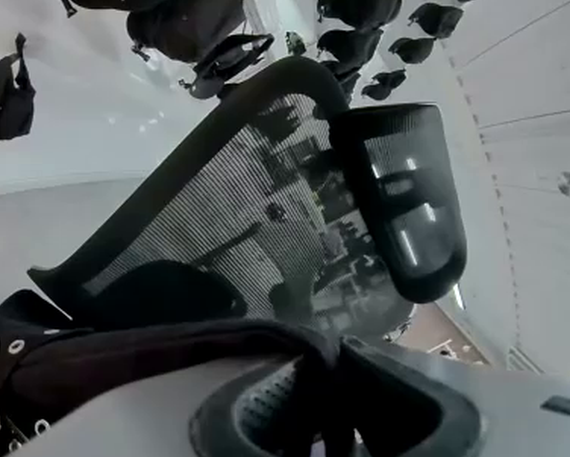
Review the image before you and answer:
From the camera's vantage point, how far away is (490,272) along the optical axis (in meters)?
2.89

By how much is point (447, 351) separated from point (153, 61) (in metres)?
5.63

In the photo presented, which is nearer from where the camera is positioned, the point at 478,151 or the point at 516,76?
the point at 516,76

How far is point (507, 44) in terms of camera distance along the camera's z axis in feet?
3.46

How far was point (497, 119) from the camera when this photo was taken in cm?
163.3

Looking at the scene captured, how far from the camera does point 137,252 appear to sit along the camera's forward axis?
0.929ft

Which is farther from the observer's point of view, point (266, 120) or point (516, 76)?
point (516, 76)

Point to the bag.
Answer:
(78, 369)

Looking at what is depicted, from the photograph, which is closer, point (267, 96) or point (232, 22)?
point (267, 96)

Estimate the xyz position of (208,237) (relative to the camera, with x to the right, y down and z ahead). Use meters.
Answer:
(-0.102, 0.012, 0.306)

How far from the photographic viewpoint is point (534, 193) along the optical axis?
4.975 feet

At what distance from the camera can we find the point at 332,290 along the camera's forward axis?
392 mm

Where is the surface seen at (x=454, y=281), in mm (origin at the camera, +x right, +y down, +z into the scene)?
(303, 101, 338)

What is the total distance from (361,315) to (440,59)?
3283 millimetres

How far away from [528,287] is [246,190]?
3.90m

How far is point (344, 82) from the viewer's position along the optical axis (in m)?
1.04

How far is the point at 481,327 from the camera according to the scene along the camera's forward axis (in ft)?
12.05

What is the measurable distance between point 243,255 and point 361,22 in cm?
68.7
